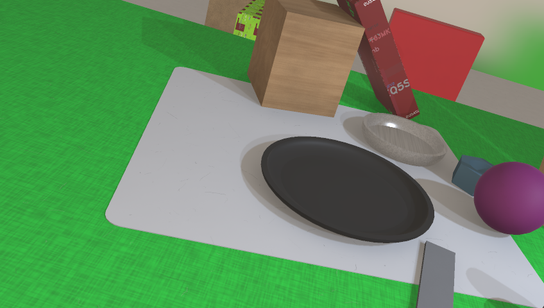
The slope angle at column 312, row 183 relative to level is 0 degrees.
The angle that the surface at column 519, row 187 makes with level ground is 50 degrees.
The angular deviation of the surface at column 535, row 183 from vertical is 56 degrees.
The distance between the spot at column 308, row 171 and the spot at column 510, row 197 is 6 inches.
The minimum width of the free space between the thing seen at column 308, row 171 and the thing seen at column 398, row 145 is 1 inch.
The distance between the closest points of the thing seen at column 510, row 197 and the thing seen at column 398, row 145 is 2 inches.
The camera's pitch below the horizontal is 28 degrees.
